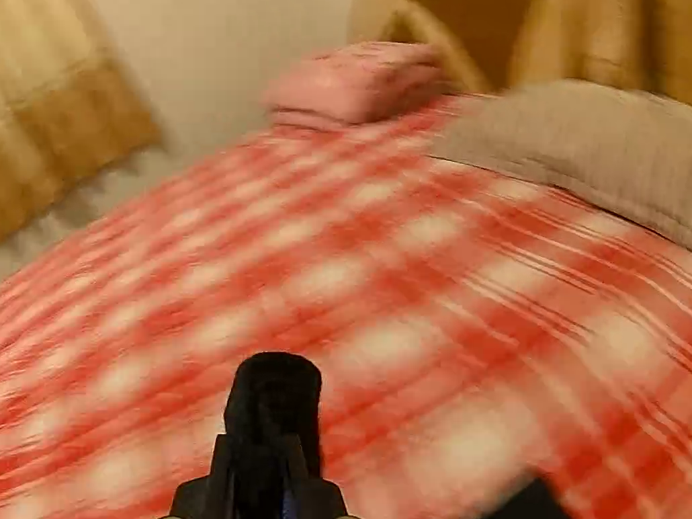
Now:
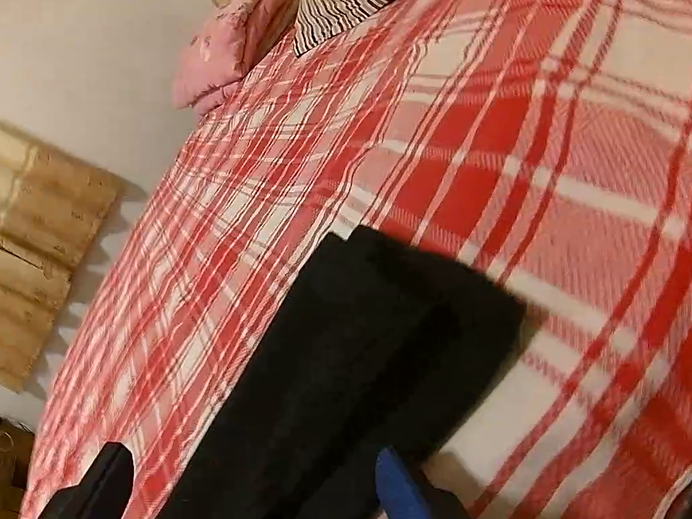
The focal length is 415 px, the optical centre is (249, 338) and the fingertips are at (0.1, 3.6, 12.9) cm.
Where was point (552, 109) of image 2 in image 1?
[676, 473]
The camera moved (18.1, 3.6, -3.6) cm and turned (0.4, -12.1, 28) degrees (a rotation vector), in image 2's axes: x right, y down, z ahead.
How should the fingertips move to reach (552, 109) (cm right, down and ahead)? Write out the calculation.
In image 1: (676, 473)
Lens distortion: too large to triangulate
Estimated depth ≈ 11.8 cm
Right of the camera ≈ 12.7 cm
Down from the camera ≈ -9.6 cm
Offset = (right, down, depth) − fingertips = (12.7, -9.6, 11.8) − (0.1, 3.6, 12.9) = (12.6, -13.2, -1.1) cm
Would the fingertips close on that exact spot? no
